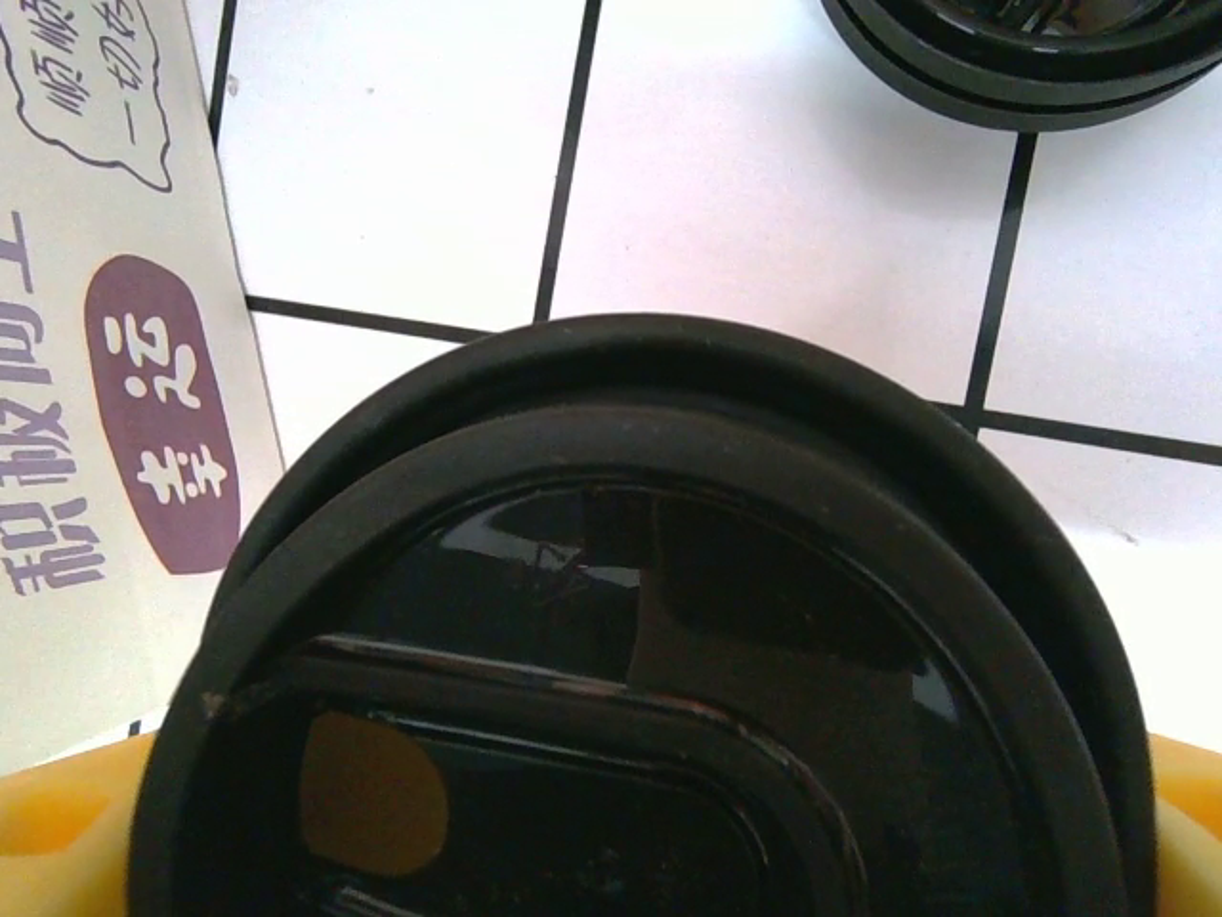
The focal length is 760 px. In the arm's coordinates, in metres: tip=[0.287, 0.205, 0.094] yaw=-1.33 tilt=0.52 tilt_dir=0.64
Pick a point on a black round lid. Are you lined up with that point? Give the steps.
Black round lid: at (631, 671)
Where the gripper would land: (627, 745)
Error right in the image ≈ 0.009 m
Error up in the image ≈ 0.018 m
Image right, in the arm's axes = (cos(yaw), sin(yaw)) = (cos(-1.33), sin(-1.33)) = (0.238, -0.971)
Image up, in the arm's axes = (-sin(yaw), cos(yaw)) = (0.971, 0.238)
Move = error right × image right + error up × image up = 0.009 × (0.238, -0.971) + 0.018 × (0.971, 0.238) = (0.020, -0.004) m
Goal = tip + move = (0.287, 0.205) + (0.020, -0.004) = (0.307, 0.201) m
Distance to move = √(0.020² + (-0.004)²) = 0.02040 m
Lined up (within 0.02 m)? 0.02040 ≥ 0.02, so no
